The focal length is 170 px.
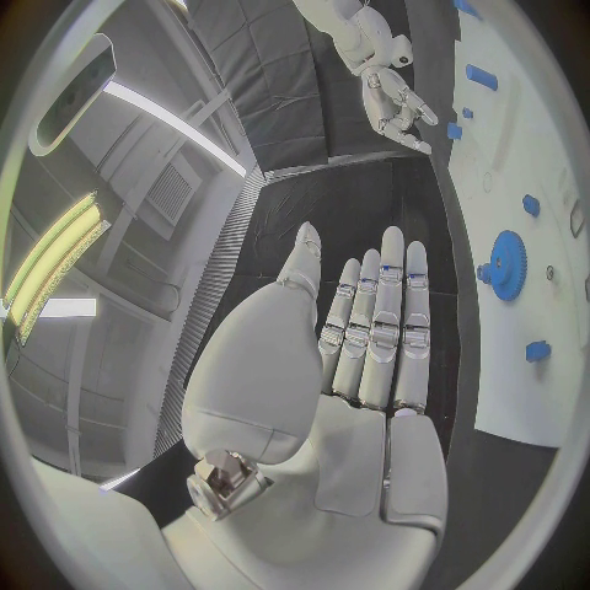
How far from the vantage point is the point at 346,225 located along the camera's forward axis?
35.27 inches

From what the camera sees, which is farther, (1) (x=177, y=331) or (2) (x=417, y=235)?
(1) (x=177, y=331)

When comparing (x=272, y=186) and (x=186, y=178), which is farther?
(x=186, y=178)

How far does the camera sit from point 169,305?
146.4 cm

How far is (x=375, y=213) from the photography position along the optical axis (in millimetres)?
836

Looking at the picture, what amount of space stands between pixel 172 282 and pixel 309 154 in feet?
5.753

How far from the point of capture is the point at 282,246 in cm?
105.8

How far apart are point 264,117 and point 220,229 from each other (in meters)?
0.985

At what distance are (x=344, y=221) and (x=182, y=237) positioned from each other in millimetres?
1932

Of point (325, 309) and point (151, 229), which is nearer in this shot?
point (325, 309)

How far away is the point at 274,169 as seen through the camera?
4.328ft

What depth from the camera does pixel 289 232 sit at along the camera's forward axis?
42.41 inches

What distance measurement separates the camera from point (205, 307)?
4.060 feet

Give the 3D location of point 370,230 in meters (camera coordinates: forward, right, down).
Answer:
(0.813, 0.391, -0.286)

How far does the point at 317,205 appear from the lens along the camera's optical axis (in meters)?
1.055

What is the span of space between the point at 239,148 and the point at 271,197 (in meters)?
1.344

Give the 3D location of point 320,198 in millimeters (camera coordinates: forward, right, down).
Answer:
(1072, 158, -549)

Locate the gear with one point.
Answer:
[505, 264]
